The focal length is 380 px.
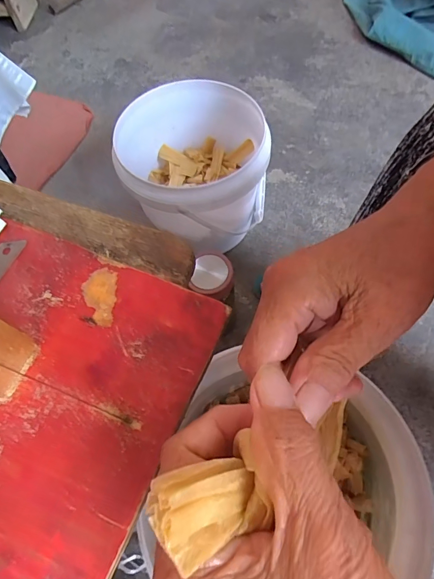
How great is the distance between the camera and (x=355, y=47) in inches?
39.08

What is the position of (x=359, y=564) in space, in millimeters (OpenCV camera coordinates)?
(40, 76, 113)

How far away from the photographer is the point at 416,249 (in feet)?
0.561

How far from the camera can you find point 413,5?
0.952 metres

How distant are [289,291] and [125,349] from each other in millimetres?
103

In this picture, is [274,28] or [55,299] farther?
[274,28]

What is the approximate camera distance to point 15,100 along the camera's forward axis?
50.7 cm

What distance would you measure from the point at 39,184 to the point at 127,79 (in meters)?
0.381

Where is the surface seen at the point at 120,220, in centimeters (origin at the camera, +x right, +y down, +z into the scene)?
(-6.9, -5.0, 27.0)

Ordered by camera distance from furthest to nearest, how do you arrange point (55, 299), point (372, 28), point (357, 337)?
point (372, 28)
point (55, 299)
point (357, 337)

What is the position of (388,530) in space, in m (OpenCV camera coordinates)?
(0.176, 0.245, 0.414)

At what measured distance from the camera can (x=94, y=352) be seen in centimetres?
21.9

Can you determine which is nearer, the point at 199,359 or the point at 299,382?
the point at 299,382

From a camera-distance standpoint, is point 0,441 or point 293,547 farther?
point 0,441

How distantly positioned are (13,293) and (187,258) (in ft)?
0.365

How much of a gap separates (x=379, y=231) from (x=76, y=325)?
17.2cm

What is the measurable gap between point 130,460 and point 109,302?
3.48 inches

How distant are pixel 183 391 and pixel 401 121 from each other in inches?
37.58

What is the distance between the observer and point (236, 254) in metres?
0.753

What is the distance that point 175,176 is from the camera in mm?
719

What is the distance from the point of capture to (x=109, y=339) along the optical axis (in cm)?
22.2

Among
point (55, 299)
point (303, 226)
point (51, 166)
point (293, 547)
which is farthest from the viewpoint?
point (51, 166)

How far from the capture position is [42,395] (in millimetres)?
211
